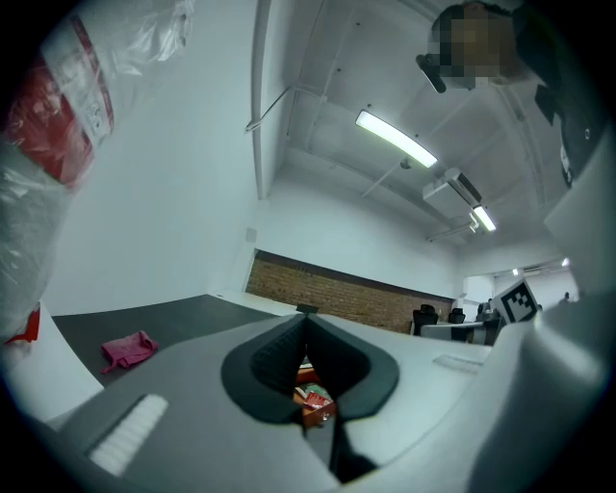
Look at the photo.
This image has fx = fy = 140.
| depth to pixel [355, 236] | 2.38 m |
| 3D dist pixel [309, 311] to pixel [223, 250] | 1.10 m |
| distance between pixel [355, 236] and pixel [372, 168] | 1.21 m |
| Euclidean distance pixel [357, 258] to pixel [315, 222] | 0.90 m |
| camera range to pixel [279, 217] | 2.17 m |
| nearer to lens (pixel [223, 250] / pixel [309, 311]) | pixel [223, 250] |
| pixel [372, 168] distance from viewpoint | 2.17 m |
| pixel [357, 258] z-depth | 2.29 m |
